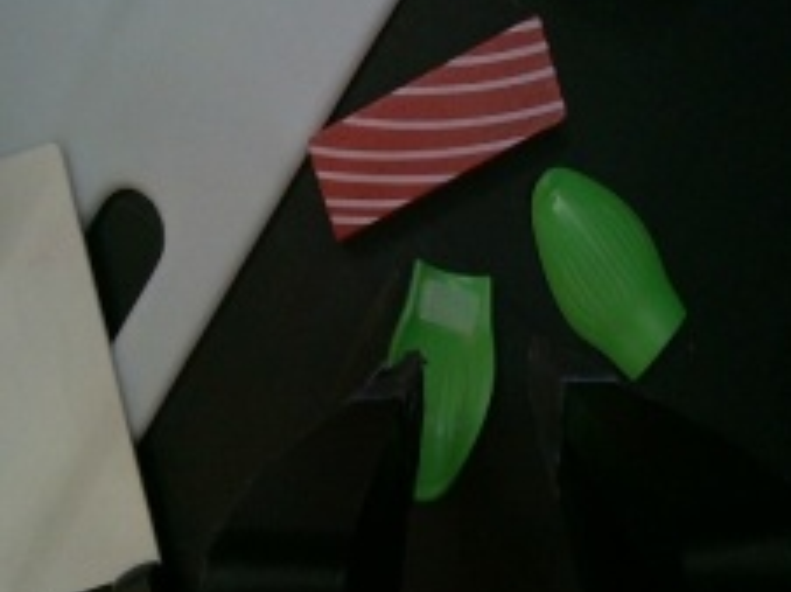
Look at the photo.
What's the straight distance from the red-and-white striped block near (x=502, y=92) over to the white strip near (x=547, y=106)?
1.4 cm
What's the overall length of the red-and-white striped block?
7.3 cm
